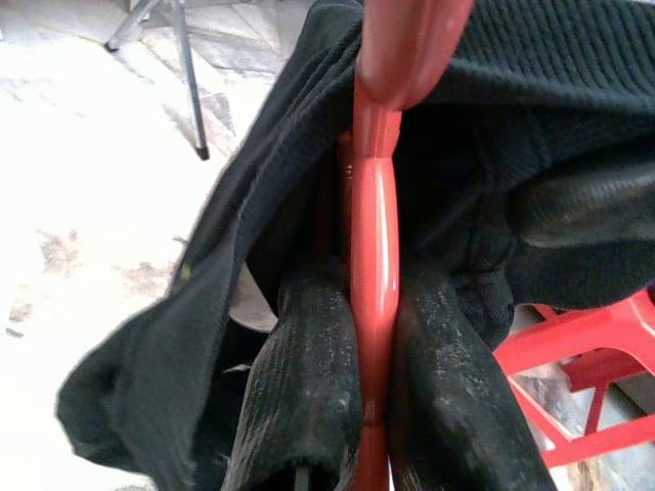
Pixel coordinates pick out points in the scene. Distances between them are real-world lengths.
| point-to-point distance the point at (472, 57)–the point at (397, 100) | 17 mm. |
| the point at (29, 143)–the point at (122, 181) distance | 194 mm. |
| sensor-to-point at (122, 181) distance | 898 mm. |
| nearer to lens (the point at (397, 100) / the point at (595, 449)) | The point at (397, 100). |
